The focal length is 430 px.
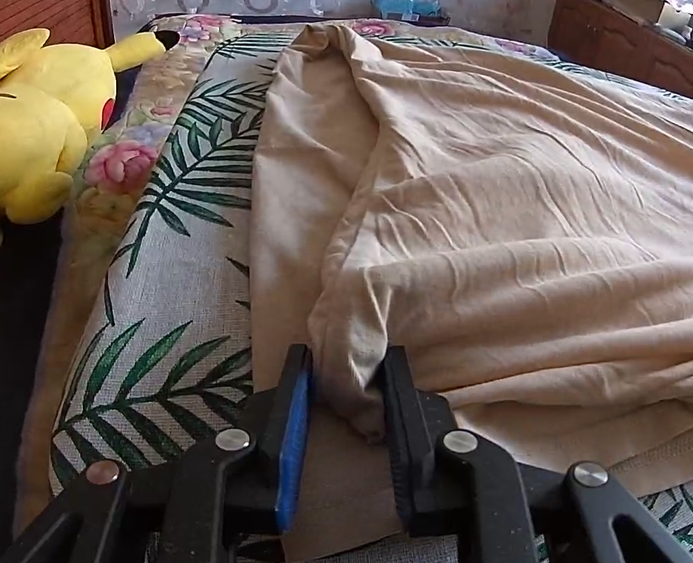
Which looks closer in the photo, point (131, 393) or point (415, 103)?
point (131, 393)

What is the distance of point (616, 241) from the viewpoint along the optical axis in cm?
16.7

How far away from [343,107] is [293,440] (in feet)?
0.643

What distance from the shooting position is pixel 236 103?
0.250 metres

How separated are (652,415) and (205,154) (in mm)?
236

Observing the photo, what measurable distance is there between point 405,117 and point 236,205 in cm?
9.6

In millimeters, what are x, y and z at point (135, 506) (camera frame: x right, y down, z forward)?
(-38, 41, 63)

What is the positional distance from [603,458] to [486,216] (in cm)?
9.9

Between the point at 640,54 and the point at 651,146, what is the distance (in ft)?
5.773

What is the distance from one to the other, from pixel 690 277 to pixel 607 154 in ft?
0.316

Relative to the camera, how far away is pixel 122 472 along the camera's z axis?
2.64 inches

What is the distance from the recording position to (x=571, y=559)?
54 mm

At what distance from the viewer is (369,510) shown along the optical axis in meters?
0.100

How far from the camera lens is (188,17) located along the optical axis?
1.128 metres

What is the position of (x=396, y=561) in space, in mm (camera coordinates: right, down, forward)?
(14, 77, 100)

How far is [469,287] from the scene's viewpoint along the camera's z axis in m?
0.133

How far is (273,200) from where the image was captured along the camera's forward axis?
6.71 inches

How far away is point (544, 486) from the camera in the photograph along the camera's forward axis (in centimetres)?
6.8

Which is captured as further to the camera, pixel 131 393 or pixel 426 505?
pixel 131 393

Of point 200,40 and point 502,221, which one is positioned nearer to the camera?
point 502,221

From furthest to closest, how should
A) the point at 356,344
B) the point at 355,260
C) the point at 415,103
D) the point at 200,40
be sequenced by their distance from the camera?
the point at 200,40 > the point at 415,103 > the point at 355,260 > the point at 356,344

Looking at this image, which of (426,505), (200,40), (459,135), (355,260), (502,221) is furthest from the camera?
(200,40)

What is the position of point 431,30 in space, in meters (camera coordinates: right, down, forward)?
(0.291, -0.847, 1.259)
